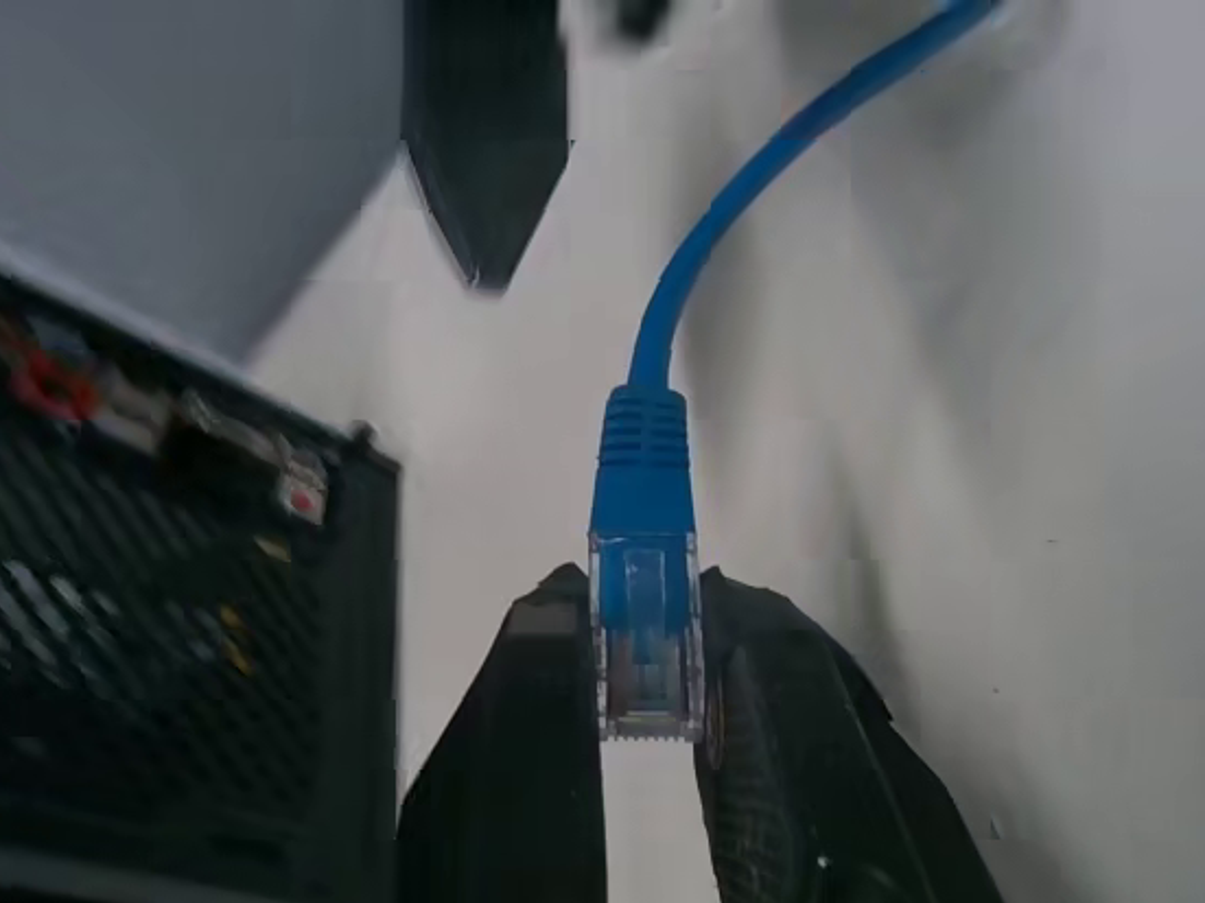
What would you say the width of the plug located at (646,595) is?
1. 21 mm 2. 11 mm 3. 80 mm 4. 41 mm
2. 11 mm
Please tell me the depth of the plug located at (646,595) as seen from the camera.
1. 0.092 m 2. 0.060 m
1. 0.092 m
